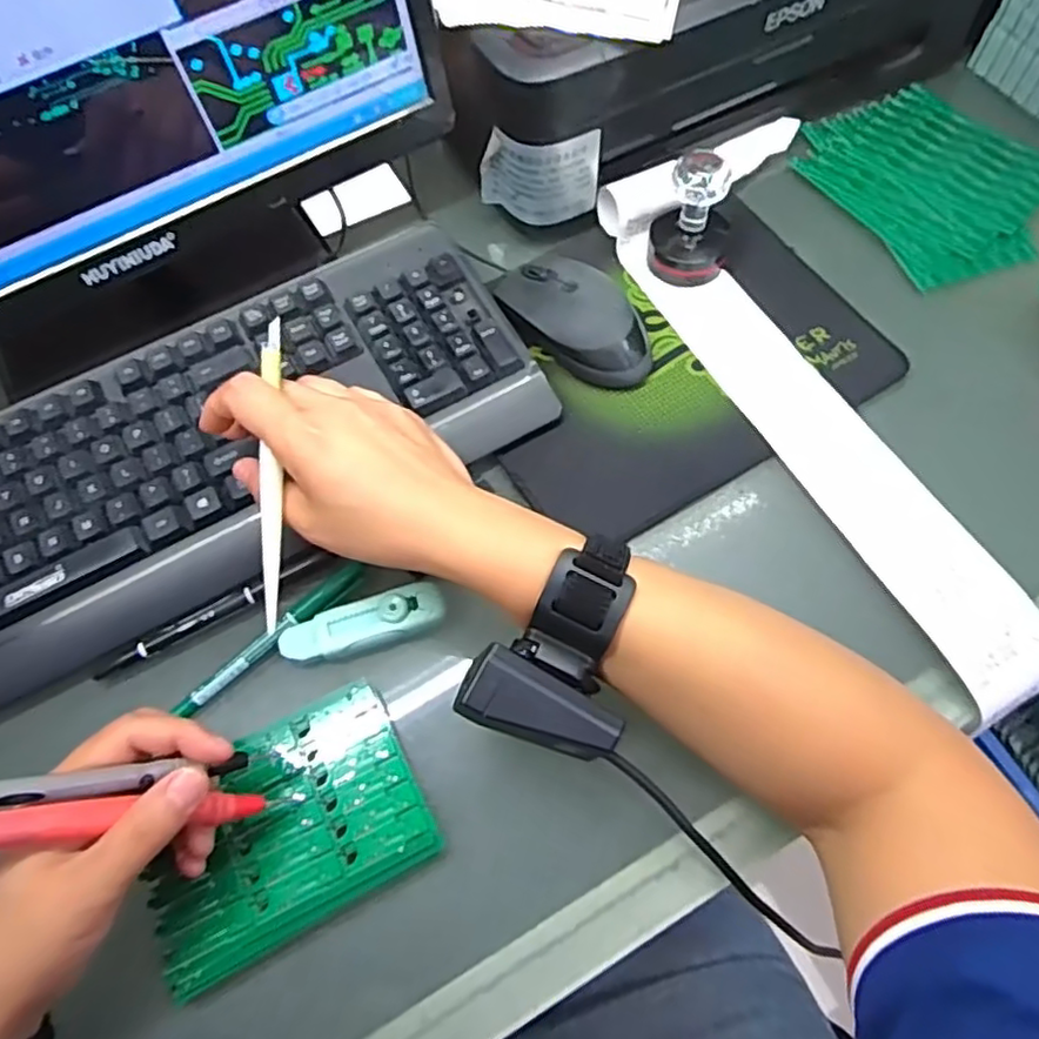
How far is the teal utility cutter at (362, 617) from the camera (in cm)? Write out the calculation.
Edge pixels: (279, 653), (445, 600)
Actual span across the view ≈ 9.2 cm
Apparent span = √((445 − 279)² + (653 − 600)²) = 174 px
Focal length ≈ 730 px
Depth = focal length × actual span / apparent span = 730 × 9.2 / 174 = 38.6 cm
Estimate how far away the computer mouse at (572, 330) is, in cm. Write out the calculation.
Edge pixels: (536, 258), (628, 389)
Actual span across the view ≈ 10.1 cm
Apparent span = √((628 − 536)² + (389 − 258)²) = 160 px
Depth = focal length × actual span / apparent span = 730 × 10.1 / 160 = 46.1 cm
